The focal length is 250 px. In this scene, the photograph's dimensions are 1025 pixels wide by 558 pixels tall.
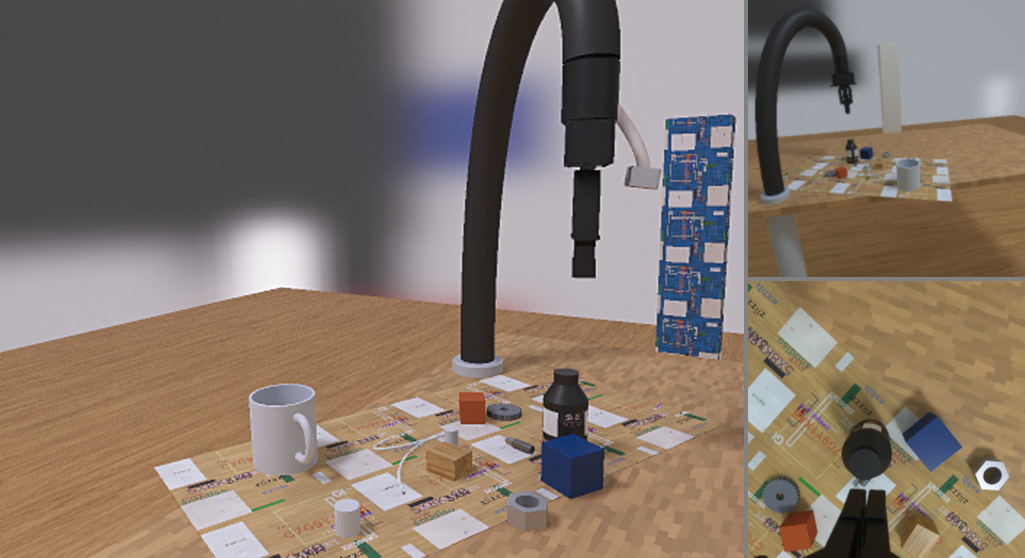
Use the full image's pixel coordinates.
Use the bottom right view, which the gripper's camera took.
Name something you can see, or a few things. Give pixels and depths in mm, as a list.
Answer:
- gear [778, 501]: 334 mm
- nut [995, 478]: 336 mm
- block [931, 441]: 288 mm
- bottle [867, 450]: 225 mm

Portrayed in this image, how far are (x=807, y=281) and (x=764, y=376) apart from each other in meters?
0.13

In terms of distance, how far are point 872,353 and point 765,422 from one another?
17.2 centimetres

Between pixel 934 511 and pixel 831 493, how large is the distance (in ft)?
0.49

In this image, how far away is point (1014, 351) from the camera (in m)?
0.32

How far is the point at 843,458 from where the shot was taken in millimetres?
255

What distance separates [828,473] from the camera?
1.115 feet

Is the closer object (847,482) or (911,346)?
(911,346)

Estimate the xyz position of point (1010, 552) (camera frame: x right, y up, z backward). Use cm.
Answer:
(18.1, -19.4, -36.4)

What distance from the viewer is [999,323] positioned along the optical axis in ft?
1.04

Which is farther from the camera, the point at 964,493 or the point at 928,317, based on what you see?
the point at 964,493

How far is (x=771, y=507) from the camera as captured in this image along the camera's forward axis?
336 millimetres

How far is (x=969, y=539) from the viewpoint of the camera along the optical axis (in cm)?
35.9

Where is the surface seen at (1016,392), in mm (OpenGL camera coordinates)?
(173, 36, -331)

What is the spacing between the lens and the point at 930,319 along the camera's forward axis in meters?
0.32

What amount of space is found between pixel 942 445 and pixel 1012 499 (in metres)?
0.15

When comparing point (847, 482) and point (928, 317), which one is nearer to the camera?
point (928, 317)

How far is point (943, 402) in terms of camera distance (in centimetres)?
33.1
